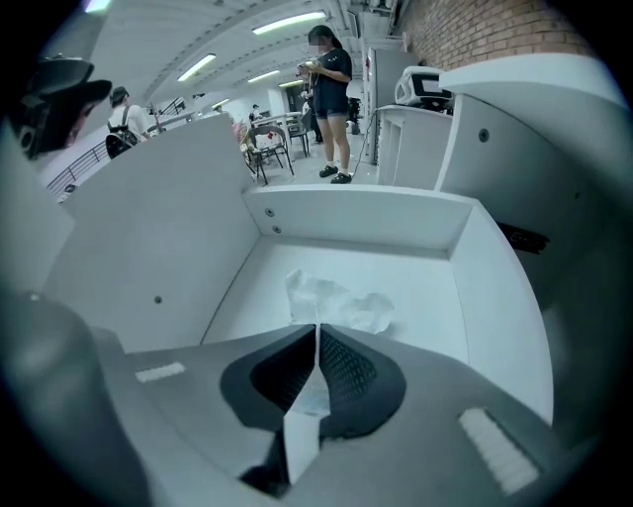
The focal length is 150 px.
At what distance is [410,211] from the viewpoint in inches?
5.86

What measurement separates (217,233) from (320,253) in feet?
0.433

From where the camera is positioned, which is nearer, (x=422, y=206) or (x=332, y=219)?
(x=422, y=206)

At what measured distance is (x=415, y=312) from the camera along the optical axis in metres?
0.140

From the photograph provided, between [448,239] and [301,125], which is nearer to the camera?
[448,239]

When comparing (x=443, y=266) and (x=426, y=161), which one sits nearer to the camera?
(x=443, y=266)

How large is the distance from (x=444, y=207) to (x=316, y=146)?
11.411ft

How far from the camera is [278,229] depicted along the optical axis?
0.217m

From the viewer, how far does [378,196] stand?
0.482 feet

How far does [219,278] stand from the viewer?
0.529 ft

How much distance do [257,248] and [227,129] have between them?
166 millimetres

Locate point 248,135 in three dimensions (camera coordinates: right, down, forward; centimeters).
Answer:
(-84.2, -138.0, 142.3)

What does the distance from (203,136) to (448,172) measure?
0.269 meters

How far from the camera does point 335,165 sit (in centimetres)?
189.1

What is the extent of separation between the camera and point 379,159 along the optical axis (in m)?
1.281

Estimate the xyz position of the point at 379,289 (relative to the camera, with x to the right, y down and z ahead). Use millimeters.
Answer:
(69, 45, 162)

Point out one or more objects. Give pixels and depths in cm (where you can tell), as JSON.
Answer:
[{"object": "paper", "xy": [340, 303]}, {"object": "drawer floor", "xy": [424, 296], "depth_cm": 14.8}]

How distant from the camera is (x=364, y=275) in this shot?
0.175 m
